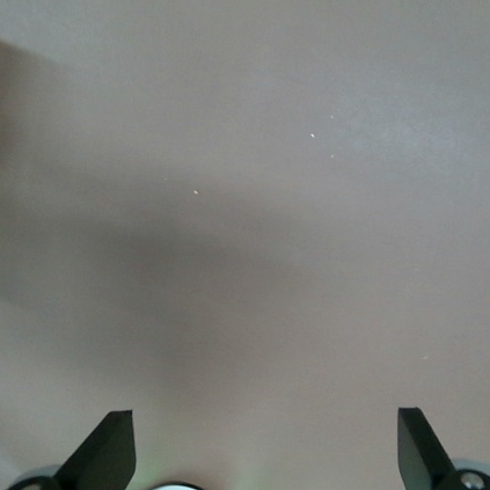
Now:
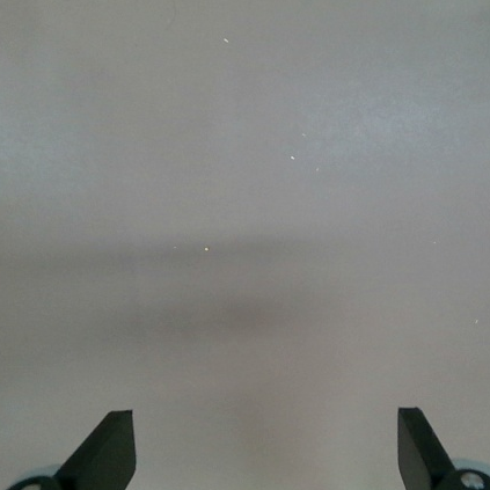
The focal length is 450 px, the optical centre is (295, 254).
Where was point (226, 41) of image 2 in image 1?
out of view
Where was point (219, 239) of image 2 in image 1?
[212, 187]
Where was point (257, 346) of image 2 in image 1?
[210, 304]
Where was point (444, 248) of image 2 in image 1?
[422, 277]
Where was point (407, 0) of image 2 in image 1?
[482, 24]
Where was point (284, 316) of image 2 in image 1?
[247, 285]
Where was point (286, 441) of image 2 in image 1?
[205, 402]
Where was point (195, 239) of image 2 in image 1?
[188, 178]
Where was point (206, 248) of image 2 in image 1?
[196, 191]
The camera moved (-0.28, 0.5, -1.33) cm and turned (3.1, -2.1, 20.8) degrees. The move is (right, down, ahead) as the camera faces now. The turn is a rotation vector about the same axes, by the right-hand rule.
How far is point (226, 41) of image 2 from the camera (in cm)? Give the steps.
Same point in image 1: out of view, so can't triangulate
Depth by eye ≈ 57.2 cm
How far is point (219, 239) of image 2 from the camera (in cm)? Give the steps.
Same point in image 1: (212, 187)
Lens distortion: small
Corrected for the turn = (212, 187) rotated by (-3.1, 2.1, -20.8) degrees = (215, 242)
Shift in x = 215 − 219 = -4 px, too small to triangulate
Depth by eye ≈ 61.7 cm
